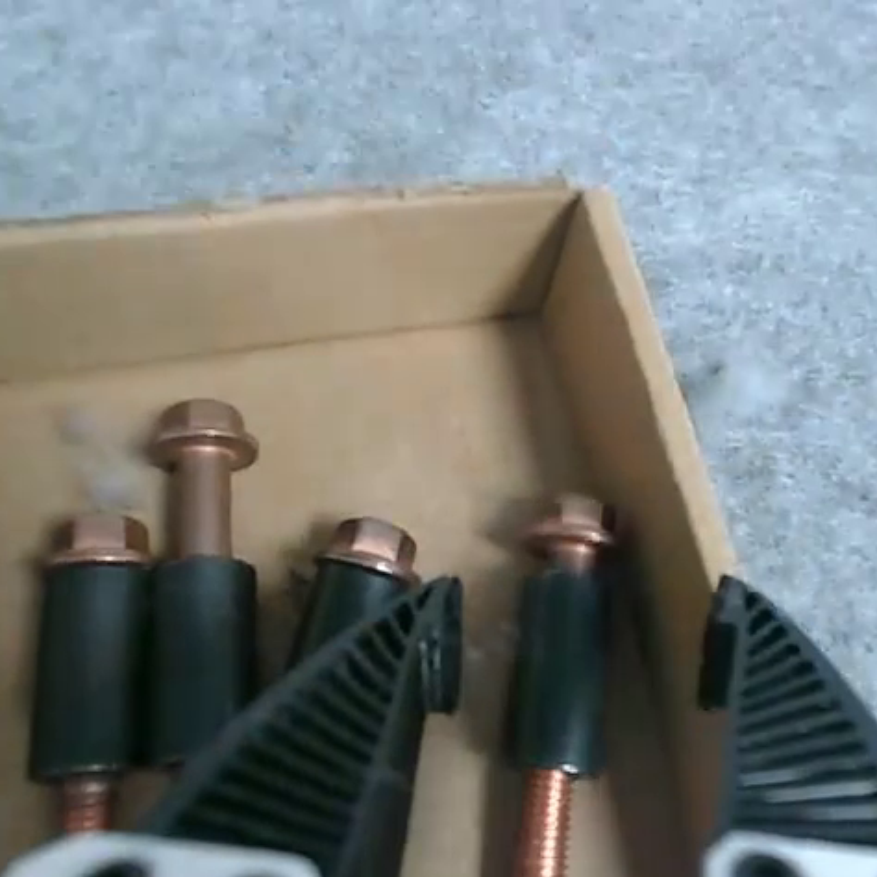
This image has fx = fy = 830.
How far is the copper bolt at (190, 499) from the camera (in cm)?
16.5
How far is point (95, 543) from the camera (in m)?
0.153
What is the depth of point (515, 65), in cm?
24.6
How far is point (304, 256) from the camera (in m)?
0.166
